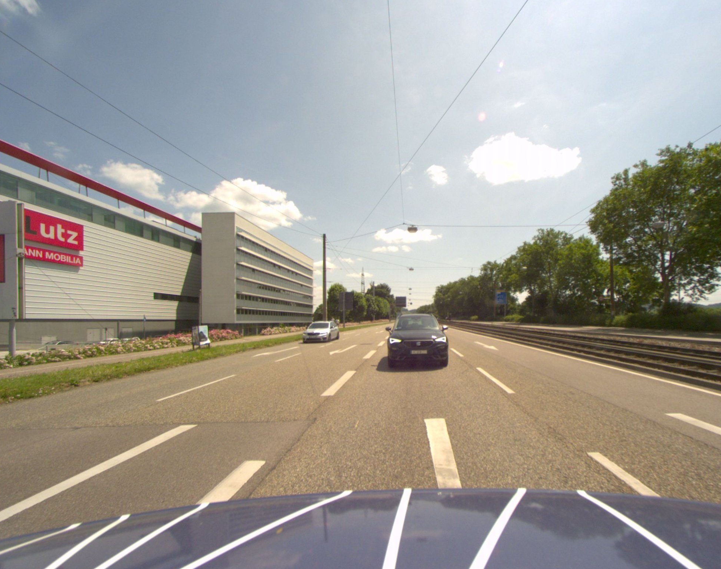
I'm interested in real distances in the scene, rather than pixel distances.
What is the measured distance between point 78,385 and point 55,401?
1.44m

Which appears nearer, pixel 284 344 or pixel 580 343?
pixel 580 343

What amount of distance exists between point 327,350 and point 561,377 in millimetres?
11968

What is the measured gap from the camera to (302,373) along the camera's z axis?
1043cm

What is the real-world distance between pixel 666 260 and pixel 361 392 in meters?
40.3

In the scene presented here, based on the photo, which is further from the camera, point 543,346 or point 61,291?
point 61,291

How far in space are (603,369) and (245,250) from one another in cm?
8393

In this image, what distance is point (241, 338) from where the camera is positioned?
93.1 ft

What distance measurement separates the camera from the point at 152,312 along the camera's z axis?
7995 cm

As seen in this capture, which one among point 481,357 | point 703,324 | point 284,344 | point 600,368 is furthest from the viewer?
point 703,324

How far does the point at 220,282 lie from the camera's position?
81.1 m

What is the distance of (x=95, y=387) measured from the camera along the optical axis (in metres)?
9.98

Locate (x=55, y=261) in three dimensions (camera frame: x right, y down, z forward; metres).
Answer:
(-46.74, -2.97, 61.29)

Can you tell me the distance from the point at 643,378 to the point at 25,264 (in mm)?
20337

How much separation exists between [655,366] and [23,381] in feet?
56.0

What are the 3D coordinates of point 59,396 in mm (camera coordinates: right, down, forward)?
(-7100, 2766, 9011)

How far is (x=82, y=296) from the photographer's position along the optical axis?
65313 mm

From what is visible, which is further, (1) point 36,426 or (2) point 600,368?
(2) point 600,368

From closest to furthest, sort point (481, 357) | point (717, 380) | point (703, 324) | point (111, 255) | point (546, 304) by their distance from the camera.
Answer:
point (717, 380) → point (481, 357) → point (703, 324) → point (546, 304) → point (111, 255)

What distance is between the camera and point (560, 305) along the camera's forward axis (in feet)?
170

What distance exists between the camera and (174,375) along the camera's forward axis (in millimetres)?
11493

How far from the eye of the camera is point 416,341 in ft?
30.5

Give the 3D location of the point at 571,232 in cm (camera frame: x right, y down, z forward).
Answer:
(3596, -881, 5374)
